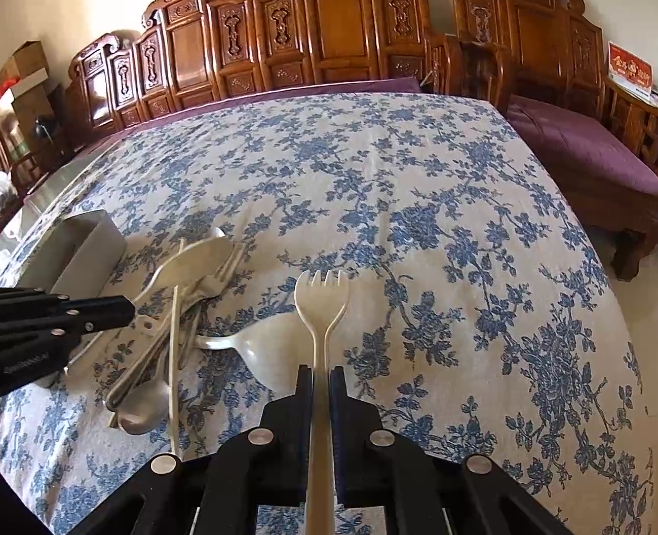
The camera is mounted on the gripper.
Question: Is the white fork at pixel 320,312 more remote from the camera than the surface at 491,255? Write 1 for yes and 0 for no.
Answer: 0

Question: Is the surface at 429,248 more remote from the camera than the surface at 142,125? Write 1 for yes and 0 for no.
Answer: 0

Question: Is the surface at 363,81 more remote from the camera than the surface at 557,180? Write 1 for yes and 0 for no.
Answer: 1

